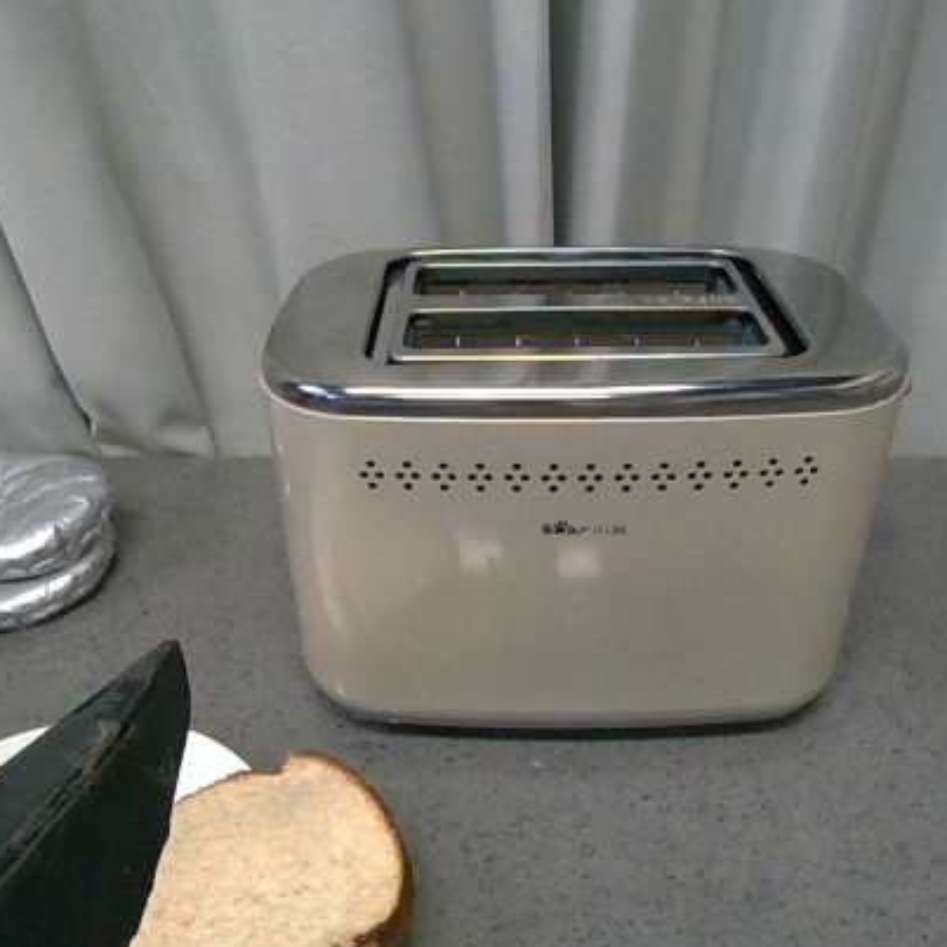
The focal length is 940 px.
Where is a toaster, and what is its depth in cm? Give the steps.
Location: (580, 474)
Opposite edges: (279, 487), (877, 487)
Size in the image = 877 - 279 = 598 px
Actual size ≈ 23.1 cm
Distance = focal length * actual size / size in the image = 940 * 23.1 / 598 = 36.3 cm
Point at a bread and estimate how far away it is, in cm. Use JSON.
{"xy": [281, 882], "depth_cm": 33.2}
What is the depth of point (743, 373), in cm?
33.3
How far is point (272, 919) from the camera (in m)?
0.319
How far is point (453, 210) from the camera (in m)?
0.571
